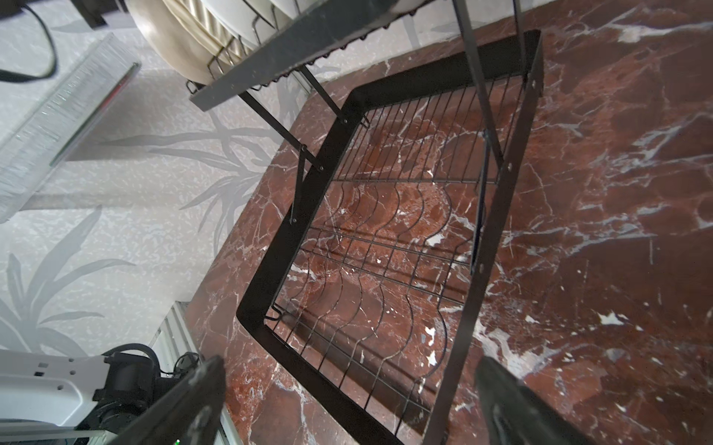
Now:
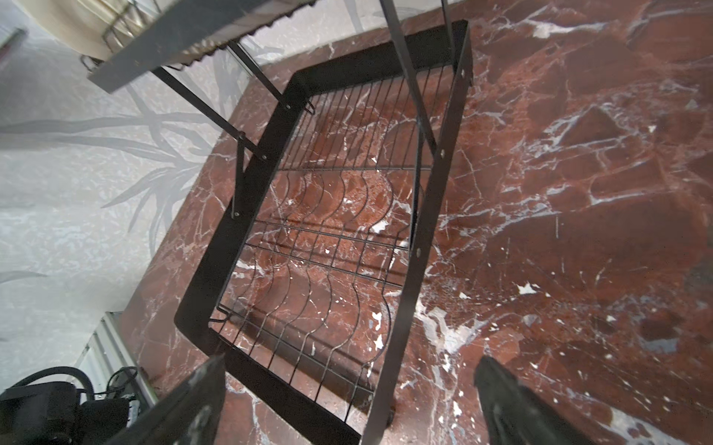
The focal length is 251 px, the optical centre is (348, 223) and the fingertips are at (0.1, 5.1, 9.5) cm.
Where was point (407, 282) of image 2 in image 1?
[469, 299]
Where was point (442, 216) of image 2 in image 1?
[506, 232]
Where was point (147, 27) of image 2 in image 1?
[247, 57]
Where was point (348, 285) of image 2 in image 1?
[400, 297]
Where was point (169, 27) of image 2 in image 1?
[266, 56]
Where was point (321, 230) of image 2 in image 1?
[373, 240]
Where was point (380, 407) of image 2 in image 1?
[436, 429]
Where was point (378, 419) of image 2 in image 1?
[433, 441]
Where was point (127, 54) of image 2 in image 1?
[226, 79]
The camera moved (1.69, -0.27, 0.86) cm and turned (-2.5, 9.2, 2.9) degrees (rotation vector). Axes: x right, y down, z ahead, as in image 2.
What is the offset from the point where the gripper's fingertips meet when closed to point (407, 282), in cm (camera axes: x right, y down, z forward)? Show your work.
Same point in image 1: (469, 299)
Lens distortion: small
Corrected for the turn = (469, 299) rotated by (2.5, -9.2, -2.9) degrees = (425, 278)
Disparity in x = 425 - 407 = 18 px
Pixels from centre = 425 - 348 = 77 px
Depth = (focal length × move right - pixels from centre × move ahead) / disparity = (251 × 1.69 - 77 × 0.86) / 18 = (424.19 - 66.22) / 18 = 357.97 / 18 = 19.9 cm
Right of the camera ≈ 4.7 cm
Down from the camera ≈ 4.3 cm
From the fingertips = (right, down, depth) - fingertips = (4.7, 4.3, 19.9) - (0.1, 5.1, 9.5) = (4.6, -0.8, 10.4) cm
Would closing now pinch that exact spot? no
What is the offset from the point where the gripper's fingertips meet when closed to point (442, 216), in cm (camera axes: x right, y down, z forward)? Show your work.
Same point in image 1: (506, 232)
Lens distortion: small
Corrected for the turn = (506, 232) rotated by (2.5, -9.2, -2.9) degrees = (454, 214)
Disparity in x = 454 - 442 = 12 px
Pixels from centre = 454 - 348 = 106 px
Depth = (focal length × move right - pixels from centre × move ahead) / disparity = (251 × 1.69 - 106 × 0.86) / 12 = (424.19 - 91.16) / 12 = 333.03 / 12 = 27.8 cm
Right of the camera = (x - centre x) × depth / focal length = (442 - 348) × 27.8 / 251 = 10.4 cm
Down from the camera = (y - centre y) × depth / focal length = (216 - 223) × 27.8 / 251 = -0.8 cm
From the fingertips = (right, down, depth) - fingertips = (10.4, -0.8, 27.8) - (0.1, 5.1, 9.5) = (10.3, -5.9, 18.3) cm
Would closing now pinch that exact spot? no
